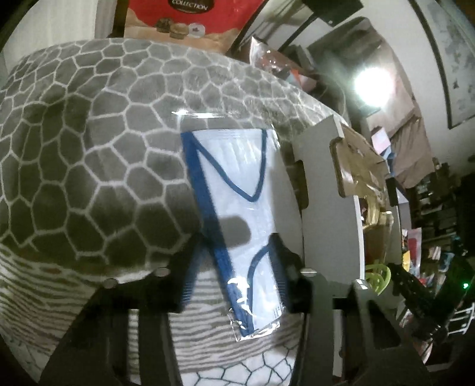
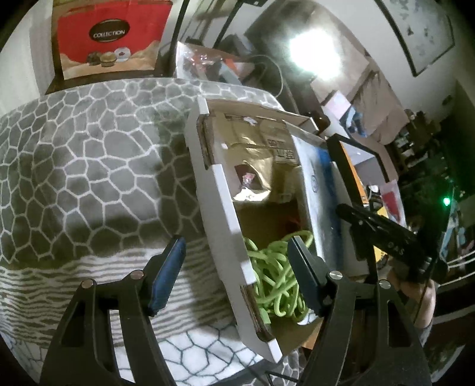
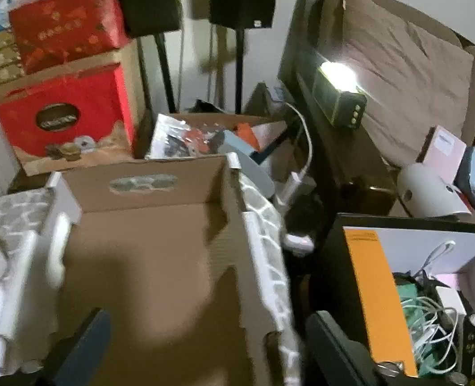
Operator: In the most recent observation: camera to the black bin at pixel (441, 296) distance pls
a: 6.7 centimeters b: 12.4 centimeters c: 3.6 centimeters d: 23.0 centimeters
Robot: d
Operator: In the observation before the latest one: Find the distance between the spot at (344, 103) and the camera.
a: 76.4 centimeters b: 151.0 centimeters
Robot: a
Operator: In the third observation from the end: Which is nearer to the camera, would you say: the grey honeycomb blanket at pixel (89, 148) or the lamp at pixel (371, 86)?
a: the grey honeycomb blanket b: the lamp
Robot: a
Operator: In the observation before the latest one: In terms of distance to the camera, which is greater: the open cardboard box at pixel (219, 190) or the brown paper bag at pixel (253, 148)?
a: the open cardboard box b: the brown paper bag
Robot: b
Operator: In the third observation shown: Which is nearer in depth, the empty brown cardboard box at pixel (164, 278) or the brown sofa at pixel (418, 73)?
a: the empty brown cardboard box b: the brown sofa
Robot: a
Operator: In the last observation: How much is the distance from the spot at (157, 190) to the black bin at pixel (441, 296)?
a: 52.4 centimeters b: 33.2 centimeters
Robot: b
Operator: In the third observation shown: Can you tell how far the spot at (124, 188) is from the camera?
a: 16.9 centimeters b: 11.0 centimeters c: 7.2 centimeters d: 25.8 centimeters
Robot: d
